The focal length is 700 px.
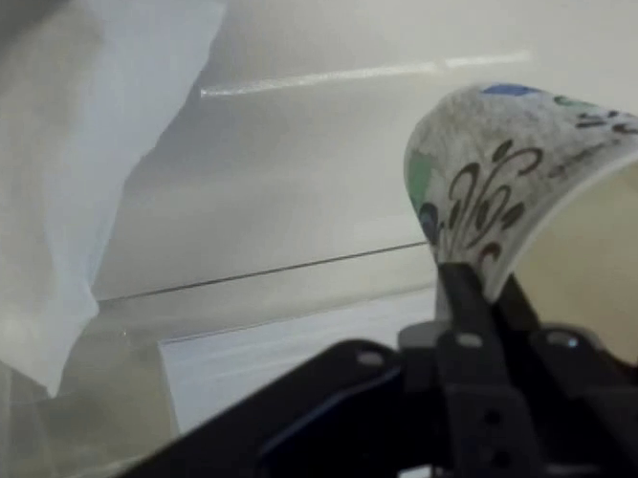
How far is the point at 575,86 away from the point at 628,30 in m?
0.040

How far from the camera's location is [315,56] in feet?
1.068

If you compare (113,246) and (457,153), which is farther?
(113,246)

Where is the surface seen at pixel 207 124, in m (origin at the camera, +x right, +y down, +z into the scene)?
(-0.051, -0.052, 0.324)

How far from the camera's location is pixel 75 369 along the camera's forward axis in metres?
0.362

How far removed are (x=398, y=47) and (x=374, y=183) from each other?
0.232 feet

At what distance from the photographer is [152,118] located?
0.197 m

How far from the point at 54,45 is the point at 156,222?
133 mm

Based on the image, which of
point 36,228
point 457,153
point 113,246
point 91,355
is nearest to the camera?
point 457,153

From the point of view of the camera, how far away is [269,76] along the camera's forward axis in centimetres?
32.3

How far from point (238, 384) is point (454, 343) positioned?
222mm

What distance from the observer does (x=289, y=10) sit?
0.311 m

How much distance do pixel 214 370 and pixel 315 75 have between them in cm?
15.0

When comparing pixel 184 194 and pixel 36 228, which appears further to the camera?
pixel 184 194

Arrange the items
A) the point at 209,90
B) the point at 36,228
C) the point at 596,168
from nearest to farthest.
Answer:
1. the point at 596,168
2. the point at 36,228
3. the point at 209,90

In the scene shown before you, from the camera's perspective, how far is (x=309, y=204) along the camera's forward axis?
0.362 meters

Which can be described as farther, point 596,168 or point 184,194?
point 184,194

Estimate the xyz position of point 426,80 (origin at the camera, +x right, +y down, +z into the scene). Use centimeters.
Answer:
(5.4, -7.9, 35.0)

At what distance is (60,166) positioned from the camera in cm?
22.2

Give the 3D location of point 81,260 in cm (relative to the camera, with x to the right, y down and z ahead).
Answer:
(-7.4, 0.7, 22.3)

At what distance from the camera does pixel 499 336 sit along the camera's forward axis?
5.50 inches

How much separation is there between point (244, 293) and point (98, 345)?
0.078 metres

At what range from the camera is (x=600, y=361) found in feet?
0.392
